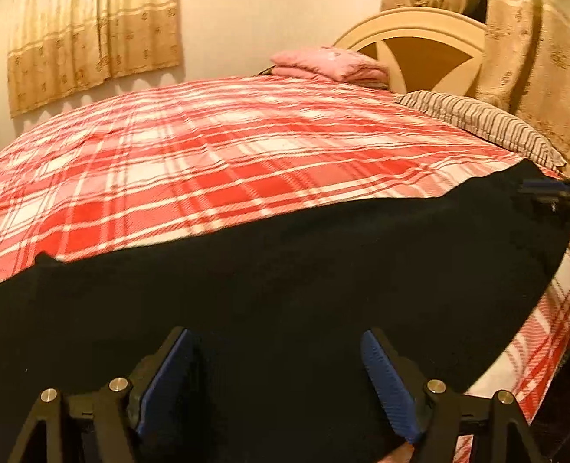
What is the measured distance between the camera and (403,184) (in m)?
0.266

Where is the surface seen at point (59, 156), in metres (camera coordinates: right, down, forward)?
(-0.398, -0.148, 0.336)

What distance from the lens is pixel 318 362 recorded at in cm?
10.7

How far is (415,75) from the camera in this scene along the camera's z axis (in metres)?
1.102

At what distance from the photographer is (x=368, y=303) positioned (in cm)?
13.3

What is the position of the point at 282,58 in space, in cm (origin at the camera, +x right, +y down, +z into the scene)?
(-0.7, -100.1, 130.3)

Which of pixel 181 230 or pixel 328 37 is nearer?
pixel 181 230

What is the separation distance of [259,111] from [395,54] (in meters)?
1.204

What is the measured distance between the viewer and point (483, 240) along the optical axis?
0.580 ft

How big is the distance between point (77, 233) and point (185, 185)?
0.112 m

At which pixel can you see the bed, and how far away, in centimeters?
(208, 163), 28.3 centimeters

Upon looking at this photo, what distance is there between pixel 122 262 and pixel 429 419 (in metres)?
0.164

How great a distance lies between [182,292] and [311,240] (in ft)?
0.271

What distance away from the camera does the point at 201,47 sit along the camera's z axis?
69.44 inches

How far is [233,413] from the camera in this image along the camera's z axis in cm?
8.7

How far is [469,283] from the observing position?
0.145 m

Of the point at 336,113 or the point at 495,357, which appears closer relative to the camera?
the point at 495,357

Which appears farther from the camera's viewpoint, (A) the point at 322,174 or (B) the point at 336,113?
(B) the point at 336,113
